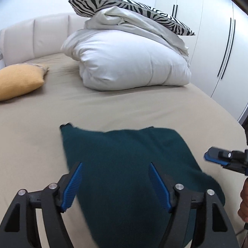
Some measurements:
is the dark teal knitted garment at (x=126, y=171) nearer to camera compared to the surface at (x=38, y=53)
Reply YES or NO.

YES.

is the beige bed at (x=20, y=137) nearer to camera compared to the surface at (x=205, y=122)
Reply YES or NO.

YES.

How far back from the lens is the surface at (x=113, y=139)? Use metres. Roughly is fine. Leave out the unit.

0.23

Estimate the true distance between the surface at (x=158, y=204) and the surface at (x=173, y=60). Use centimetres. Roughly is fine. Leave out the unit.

50

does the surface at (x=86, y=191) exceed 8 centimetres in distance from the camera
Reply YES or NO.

YES.

